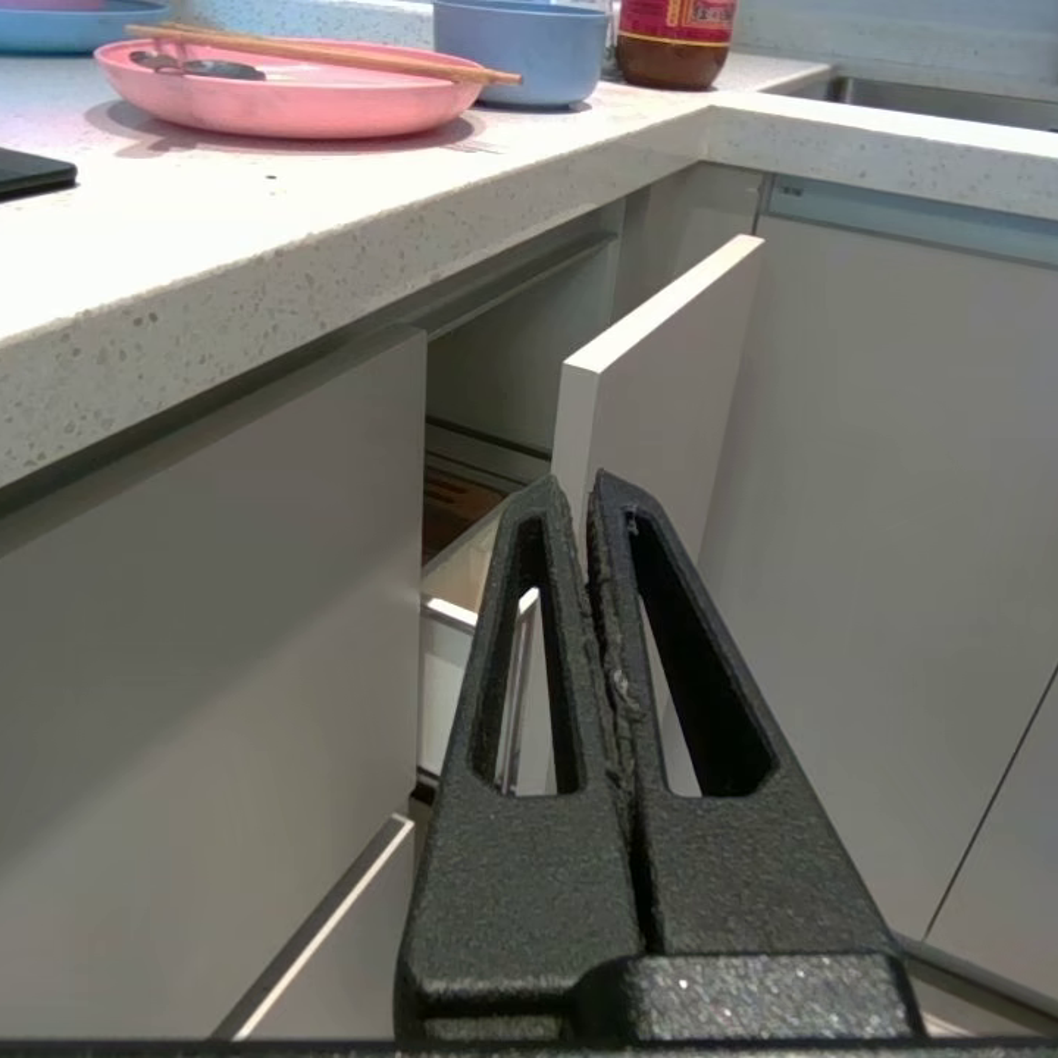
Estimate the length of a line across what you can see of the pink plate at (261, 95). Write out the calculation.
Actual span: about 15.8 cm
Opposite edges: (106, 74), (445, 122)
Apparent span = sqrt((445 - 106)^2 + (122 - 74)^2) = 342 px
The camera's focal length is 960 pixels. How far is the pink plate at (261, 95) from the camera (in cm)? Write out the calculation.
Distance from the camera = focal length * actual span / apparent span = 960 * 15.8 / 342 = 44.4 cm
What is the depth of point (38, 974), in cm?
36.7
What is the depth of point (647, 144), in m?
0.57
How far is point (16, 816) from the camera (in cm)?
33.0
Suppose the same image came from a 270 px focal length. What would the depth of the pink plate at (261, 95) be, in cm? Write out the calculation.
Distance from the camera = focal length * actual span / apparent span = 270 * 15.8 / 342 = 12.5 cm
